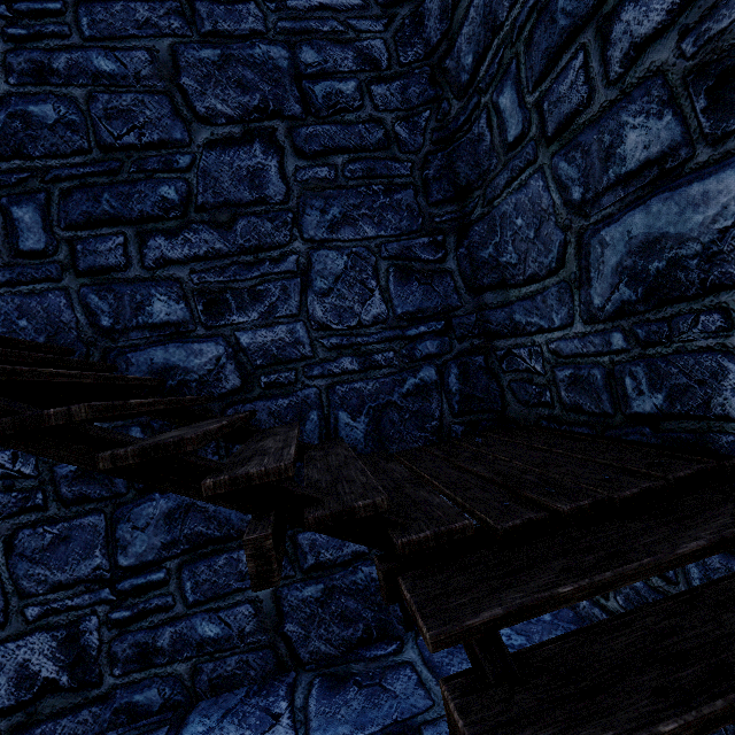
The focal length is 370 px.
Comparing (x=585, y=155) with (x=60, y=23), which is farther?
(x=60, y=23)

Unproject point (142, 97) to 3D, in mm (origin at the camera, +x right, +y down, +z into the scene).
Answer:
(-2044, -2462, 3346)

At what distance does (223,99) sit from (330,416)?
10.4ft

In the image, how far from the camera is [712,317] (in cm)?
177

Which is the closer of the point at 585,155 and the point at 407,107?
the point at 585,155

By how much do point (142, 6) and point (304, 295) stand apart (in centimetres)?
304

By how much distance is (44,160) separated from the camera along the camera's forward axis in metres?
3.18

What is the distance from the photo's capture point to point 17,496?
3.00 m

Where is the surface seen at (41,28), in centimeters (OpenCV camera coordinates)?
(-287, -299, 324)

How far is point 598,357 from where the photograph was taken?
8.14 ft

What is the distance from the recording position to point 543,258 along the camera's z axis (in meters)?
2.82

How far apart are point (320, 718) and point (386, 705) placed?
1.64 feet

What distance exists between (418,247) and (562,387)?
1.89 metres

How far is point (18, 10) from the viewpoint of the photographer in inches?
126

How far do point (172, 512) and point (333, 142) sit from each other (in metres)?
3.75

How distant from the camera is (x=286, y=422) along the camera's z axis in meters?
3.39

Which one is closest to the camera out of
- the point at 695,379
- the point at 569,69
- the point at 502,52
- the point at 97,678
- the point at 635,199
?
the point at 695,379

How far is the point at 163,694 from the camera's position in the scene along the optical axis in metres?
3.09

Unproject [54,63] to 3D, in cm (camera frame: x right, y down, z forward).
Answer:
(-276, -268, 324)

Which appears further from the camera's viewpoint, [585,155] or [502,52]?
[502,52]

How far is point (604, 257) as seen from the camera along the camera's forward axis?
2.29m

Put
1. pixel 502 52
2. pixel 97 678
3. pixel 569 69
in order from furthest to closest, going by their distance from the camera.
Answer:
pixel 97 678
pixel 502 52
pixel 569 69

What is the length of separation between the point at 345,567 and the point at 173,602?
1.48 m
